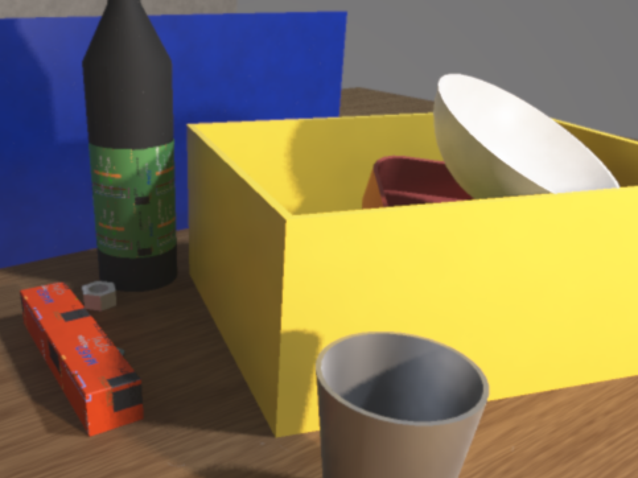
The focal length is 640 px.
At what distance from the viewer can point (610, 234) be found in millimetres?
517

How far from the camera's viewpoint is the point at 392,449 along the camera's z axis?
32.0 centimetres

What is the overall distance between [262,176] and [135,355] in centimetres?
25.3

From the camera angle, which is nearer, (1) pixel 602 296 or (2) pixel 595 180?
(1) pixel 602 296

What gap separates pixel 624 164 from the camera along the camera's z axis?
673 millimetres

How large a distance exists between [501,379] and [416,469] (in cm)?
22.7

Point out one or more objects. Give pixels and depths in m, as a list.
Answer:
- nut [99,296]: 0.617 m
- bottle [131,143]: 0.612 m
- bowl [511,141]: 0.672 m
- box [82,359]: 0.474 m

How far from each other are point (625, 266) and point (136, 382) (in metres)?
0.386

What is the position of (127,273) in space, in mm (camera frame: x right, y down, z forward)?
(-203, 37, 660)

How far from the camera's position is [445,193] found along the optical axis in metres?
0.745

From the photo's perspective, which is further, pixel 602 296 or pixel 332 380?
pixel 602 296

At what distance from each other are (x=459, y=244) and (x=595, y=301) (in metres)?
0.146

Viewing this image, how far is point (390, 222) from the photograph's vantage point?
43.6cm

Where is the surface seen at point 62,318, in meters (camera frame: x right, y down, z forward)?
(-0.221, 0.069, 0.530)

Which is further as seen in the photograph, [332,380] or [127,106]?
[127,106]

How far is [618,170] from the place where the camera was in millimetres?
679

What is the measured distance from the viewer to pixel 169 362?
1.796ft

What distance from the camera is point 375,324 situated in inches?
18.24
